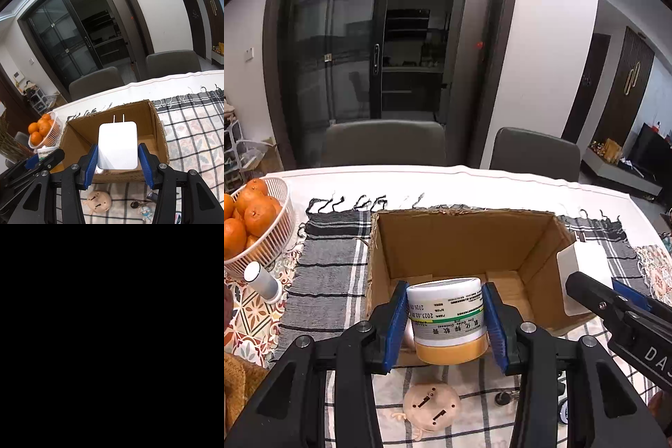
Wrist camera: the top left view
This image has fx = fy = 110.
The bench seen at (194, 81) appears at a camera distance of 0.411 m.
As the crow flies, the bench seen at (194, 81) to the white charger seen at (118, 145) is 0.550 m.
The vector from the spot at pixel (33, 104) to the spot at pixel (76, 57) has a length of 1.119 m.
